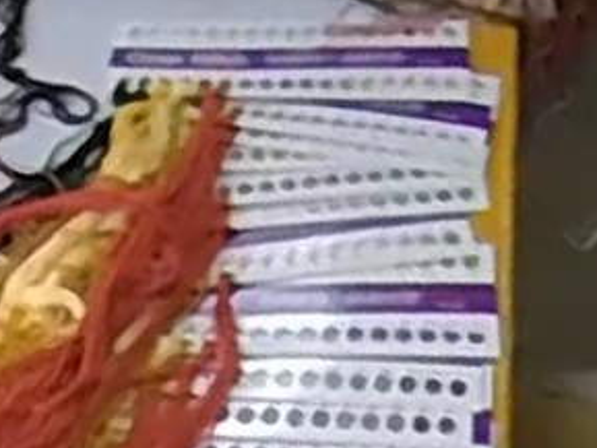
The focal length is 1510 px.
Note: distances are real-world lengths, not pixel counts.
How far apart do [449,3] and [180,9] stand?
0.191 m

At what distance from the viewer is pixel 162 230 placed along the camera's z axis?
903 millimetres

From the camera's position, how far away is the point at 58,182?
3.139ft

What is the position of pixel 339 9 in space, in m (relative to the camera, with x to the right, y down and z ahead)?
(0.029, -0.153, 1.069)

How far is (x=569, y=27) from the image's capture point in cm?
110.2

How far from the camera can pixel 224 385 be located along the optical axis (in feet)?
2.727

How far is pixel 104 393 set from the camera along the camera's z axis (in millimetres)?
820

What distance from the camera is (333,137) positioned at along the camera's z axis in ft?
3.205

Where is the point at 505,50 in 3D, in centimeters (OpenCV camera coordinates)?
(14.0, -11.8, 102.5)

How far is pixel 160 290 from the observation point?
34.43 inches

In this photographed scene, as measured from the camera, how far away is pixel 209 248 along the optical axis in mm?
909

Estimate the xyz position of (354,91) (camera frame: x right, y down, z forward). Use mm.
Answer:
(37, -88, 1000)

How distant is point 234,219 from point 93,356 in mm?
147

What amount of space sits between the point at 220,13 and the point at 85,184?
0.661 feet

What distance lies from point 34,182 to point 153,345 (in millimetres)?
169

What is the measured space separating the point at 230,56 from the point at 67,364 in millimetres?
306

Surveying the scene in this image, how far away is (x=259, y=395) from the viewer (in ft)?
2.719

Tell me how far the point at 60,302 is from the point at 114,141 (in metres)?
0.135
